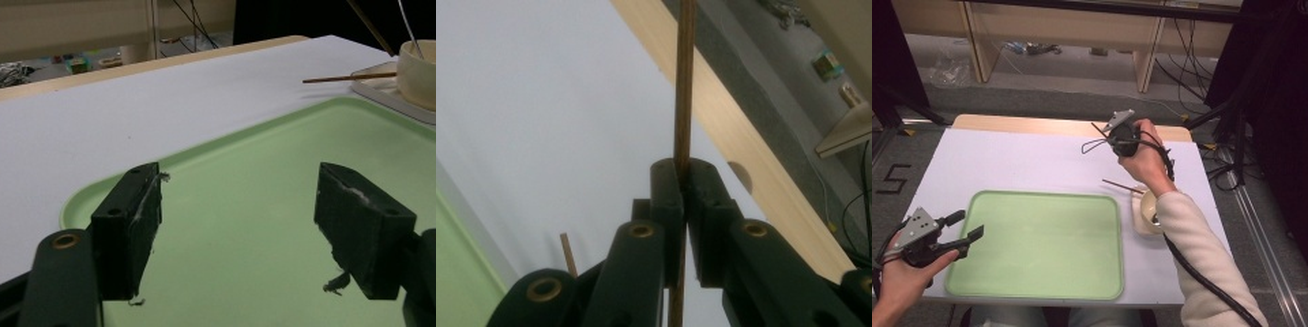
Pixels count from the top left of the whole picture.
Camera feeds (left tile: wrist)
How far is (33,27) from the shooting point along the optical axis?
1256 mm

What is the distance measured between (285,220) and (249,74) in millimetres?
304

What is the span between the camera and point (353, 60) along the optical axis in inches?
21.43

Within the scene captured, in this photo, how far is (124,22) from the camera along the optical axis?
57.72 inches

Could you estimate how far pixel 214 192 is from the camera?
0.253m

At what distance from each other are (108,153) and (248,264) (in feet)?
0.585

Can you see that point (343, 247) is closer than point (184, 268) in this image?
Yes

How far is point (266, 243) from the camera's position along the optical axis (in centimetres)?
21.6

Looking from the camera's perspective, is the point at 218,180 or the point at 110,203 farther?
the point at 218,180

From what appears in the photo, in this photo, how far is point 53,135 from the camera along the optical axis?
315 mm

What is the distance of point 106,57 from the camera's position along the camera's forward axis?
2025mm

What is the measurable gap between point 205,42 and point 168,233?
171.5 centimetres

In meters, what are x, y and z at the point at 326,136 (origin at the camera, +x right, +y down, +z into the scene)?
(0.121, -0.030, 0.331)

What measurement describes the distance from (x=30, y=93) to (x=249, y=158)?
1.120 feet

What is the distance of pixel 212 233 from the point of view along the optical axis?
0.220 meters

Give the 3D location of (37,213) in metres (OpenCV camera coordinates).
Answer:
(-0.142, 0.039, 0.231)

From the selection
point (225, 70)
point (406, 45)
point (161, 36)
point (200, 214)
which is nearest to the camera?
point (200, 214)
